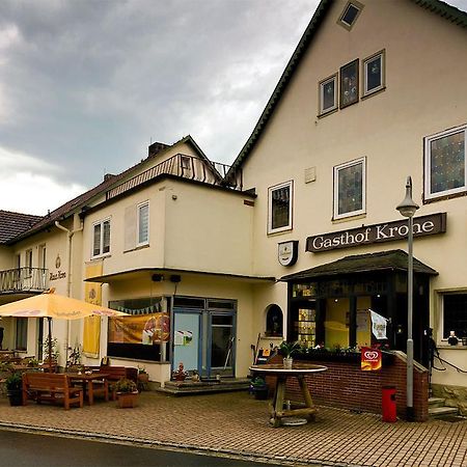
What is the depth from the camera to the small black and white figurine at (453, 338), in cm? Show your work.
Edge pixels: (453, 330), (453, 345)
Physical size across the view ~ 33.2 cm
Size in pixels = 345 - 330 = 15 px
Focal length ~ 630 px
Distance from the camera = focal length * physical size / size in pixels = 630 * 33.2 / 15 = 1394.4 cm
